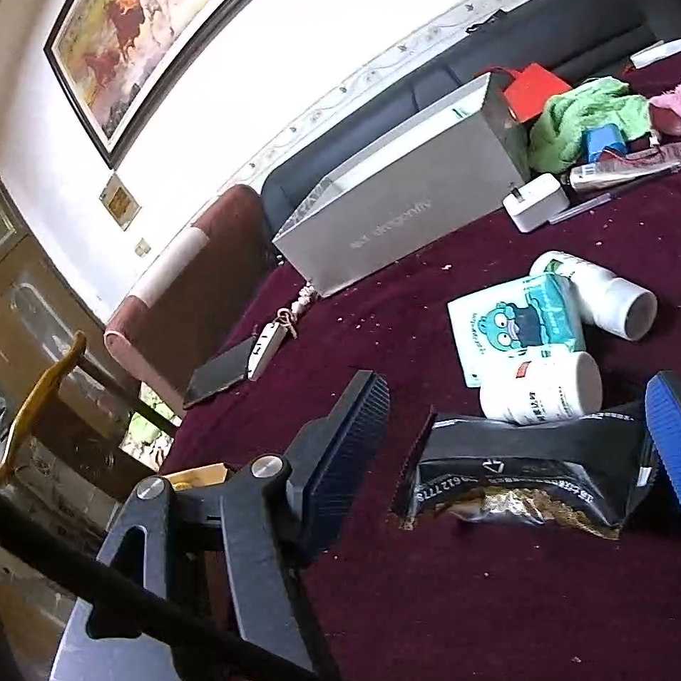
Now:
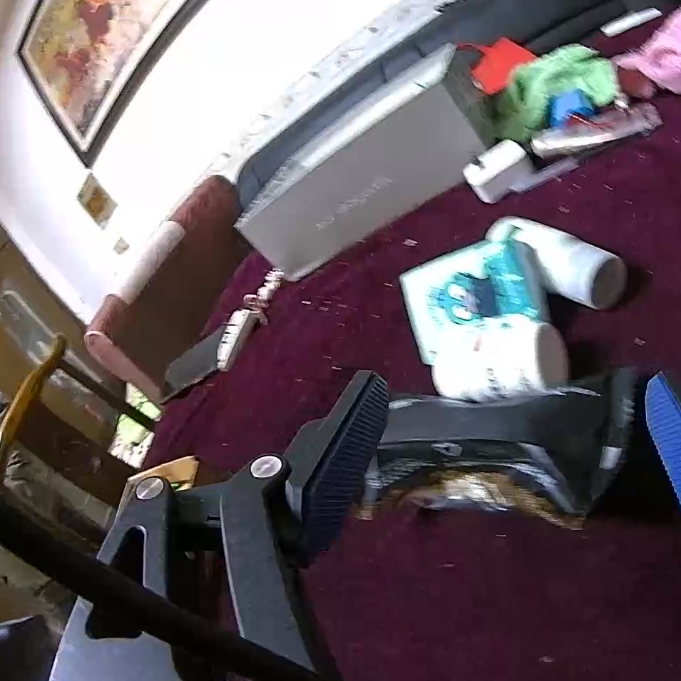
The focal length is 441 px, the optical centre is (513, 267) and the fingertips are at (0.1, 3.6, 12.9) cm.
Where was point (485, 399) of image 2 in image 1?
[526, 422]
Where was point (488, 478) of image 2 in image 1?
[528, 494]
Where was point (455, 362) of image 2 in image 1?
[498, 387]
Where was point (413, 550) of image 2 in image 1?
[453, 560]
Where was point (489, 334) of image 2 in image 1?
[531, 361]
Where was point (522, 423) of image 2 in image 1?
[561, 444]
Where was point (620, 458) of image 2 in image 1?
[650, 476]
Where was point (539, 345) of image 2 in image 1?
[578, 373]
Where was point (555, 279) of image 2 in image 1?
[593, 312]
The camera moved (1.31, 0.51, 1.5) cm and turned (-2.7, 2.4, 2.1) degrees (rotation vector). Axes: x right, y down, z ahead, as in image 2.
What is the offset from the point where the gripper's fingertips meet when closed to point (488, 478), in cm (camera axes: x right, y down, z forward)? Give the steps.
Match in image 1: (528, 494)
Lens distortion: too large to triangulate
Depth by eye: about 16.4 cm
Right of the camera: about -1.0 cm
Down from the camera: about 8.6 cm
Offset = (right, down, depth) - fingertips = (-1.0, 8.6, 16.4) - (0.1, 3.6, 12.9) = (-1.1, 5.0, 3.5) cm
Between the fingers? no
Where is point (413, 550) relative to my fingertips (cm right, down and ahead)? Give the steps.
Match in image 1: (453, 560)
Lens distortion: too large to triangulate
Depth by eye: about 17.0 cm
Right of the camera: about -4.6 cm
Down from the camera: about 13.2 cm
Offset = (right, down, depth) - fingertips = (-4.6, 13.2, 17.0) - (0.1, 3.6, 12.9) = (-4.7, 9.6, 4.1) cm
Between the fingers? no
